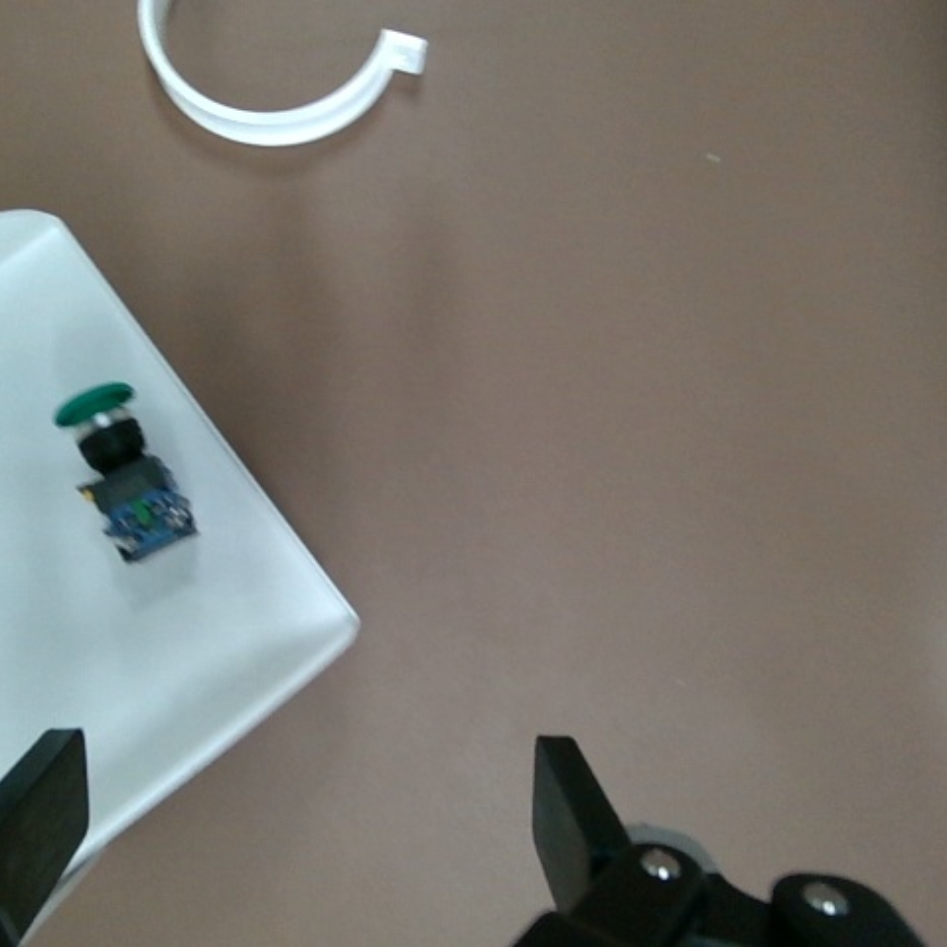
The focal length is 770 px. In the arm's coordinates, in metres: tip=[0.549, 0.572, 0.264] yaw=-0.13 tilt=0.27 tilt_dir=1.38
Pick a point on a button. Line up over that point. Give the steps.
Button: at (127, 486)
Where the gripper would land: (338, 657)
Error right in the picture ≈ -0.091 m
Error up in the picture ≈ 0.084 m
Picture right, in the arm's axes = (cos(yaw), sin(yaw)) = (cos(-0.13), sin(-0.13)) = (0.992, -0.130)
Picture up, in the arm's axes = (-sin(yaw), cos(yaw)) = (0.130, 0.992)
Move = error right × picture right + error up × picture up = -0.091 × (0.992, -0.130) + 0.084 × (0.130, 0.992) = (-0.079, 0.095) m
Goal = tip + move = (0.549, 0.572) + (-0.079, 0.095) = (0.470, 0.667) m
Distance to move = √((-0.079)² + 0.095²) = 0.124 m
Lined up to begin with (within 0.02 m)? 0.124 ≥ 0.02, so no
